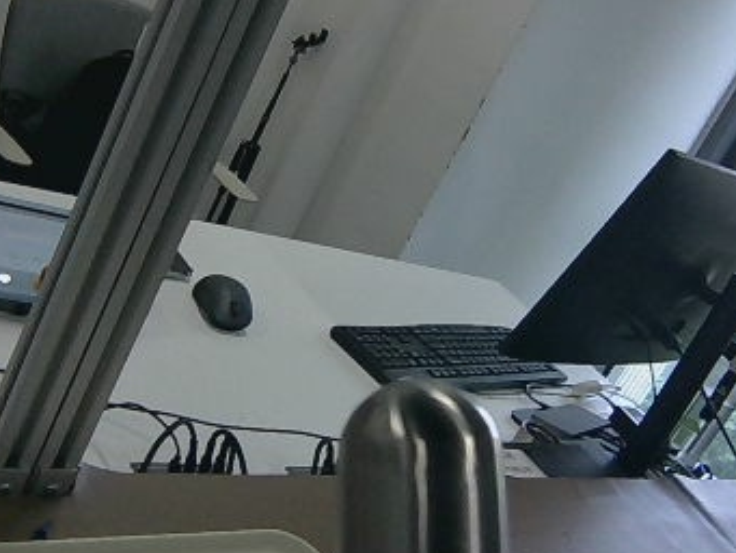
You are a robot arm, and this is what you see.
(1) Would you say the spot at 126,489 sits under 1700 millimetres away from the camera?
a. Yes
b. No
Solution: a. Yes
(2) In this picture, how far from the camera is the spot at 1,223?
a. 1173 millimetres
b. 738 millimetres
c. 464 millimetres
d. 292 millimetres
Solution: a. 1173 millimetres
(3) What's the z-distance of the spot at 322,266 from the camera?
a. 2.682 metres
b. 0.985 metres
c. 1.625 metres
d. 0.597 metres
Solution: c. 1.625 metres
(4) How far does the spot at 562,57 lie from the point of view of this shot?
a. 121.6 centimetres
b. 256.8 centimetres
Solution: b. 256.8 centimetres
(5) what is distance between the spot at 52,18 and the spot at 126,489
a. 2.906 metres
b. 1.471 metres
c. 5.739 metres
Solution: b. 1.471 metres
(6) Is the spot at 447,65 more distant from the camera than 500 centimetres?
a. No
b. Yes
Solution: a. No
